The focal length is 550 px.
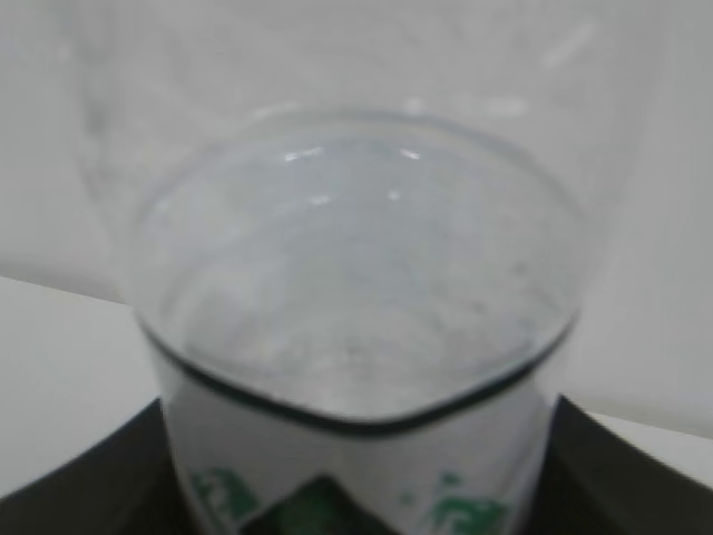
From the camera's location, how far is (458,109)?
282 millimetres

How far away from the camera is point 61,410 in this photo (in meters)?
0.282

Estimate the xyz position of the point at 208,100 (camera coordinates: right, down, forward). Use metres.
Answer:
(-0.083, -0.081, 0.304)

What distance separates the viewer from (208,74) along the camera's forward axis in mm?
297

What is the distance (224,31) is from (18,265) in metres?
0.238

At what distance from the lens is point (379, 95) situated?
28.8 centimetres

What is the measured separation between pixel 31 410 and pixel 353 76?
23.7cm

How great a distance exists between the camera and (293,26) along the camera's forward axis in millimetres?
280

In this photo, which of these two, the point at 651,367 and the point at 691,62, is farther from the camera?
the point at 651,367

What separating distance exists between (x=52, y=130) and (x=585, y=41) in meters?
0.309

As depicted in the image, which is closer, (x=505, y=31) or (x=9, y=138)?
(x=505, y=31)

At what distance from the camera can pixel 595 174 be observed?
0.915ft

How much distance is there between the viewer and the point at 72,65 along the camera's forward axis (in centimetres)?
31.7

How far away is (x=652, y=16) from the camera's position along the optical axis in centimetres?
25.5

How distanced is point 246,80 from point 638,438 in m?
0.296

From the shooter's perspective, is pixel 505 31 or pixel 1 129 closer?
pixel 505 31

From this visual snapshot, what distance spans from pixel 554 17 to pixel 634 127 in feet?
0.223

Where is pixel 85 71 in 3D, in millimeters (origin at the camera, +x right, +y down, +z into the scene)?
(-153, -98, 308)

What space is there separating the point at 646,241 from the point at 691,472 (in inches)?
4.94

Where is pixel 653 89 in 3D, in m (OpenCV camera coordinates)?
(0.143, -0.076, 0.267)

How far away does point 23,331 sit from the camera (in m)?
0.332
